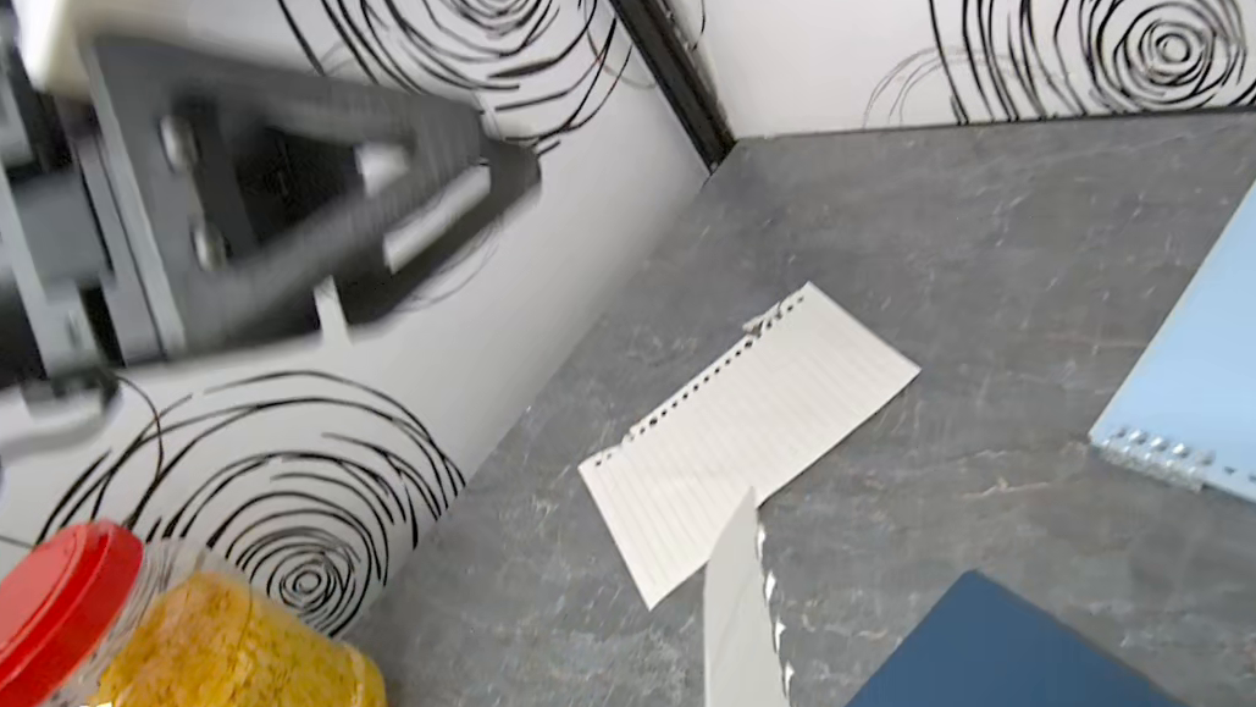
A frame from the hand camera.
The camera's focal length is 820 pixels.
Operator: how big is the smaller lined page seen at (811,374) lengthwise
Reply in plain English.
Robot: Taking its longest dimension, the smaller lined page seen at (811,374) measures about 0.206 m.
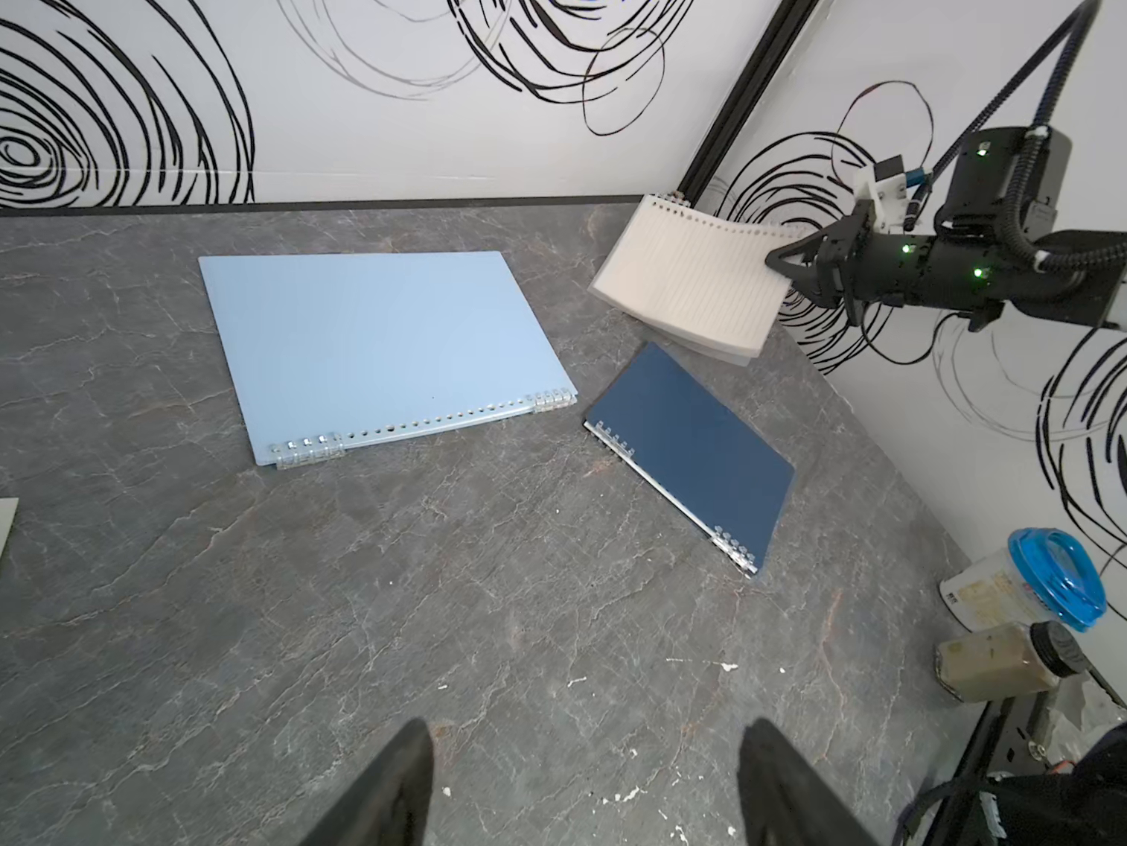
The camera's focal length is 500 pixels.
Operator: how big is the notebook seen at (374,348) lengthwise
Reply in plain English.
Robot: Taking its longest dimension, the notebook seen at (374,348) measures about 0.259 m.
